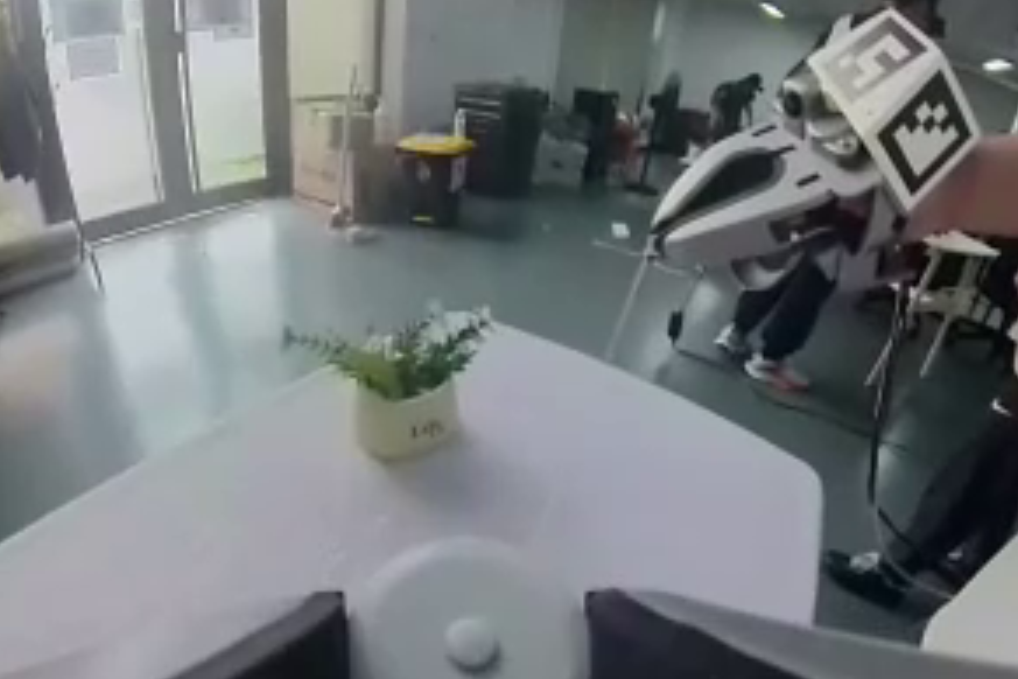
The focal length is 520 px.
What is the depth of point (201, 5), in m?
2.860
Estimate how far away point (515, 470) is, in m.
0.604
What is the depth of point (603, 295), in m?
2.909
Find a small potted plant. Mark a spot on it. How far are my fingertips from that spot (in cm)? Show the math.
Where the fingertips would meet: at (499, 586), depth ≈ 11.0 cm
Small potted plant: at (407, 376), depth ≈ 59.0 cm
Ahead = object depth − fingertip depth = 59.0 − 11.0 = 48.0 cm
Right of the fingertips ≈ -7.1 cm
Down from the fingertips ≈ -1.7 cm
Straight-line distance = √(ahead² + right² + down²) = √(48.0² + (-7.1)² + (-1.7)²) = 48.6 cm
